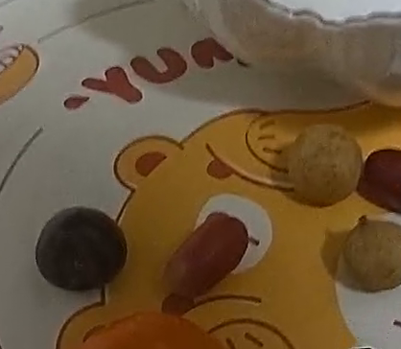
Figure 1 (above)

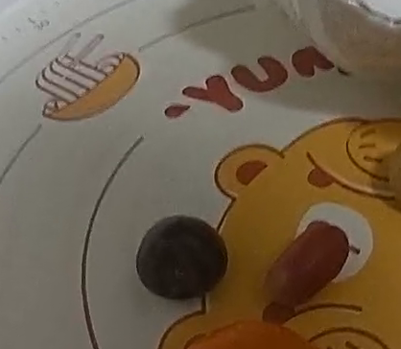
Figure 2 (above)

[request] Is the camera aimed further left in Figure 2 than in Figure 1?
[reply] Yes
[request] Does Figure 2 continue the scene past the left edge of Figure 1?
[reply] Yes
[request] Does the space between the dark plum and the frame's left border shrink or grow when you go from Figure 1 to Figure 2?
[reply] Grow
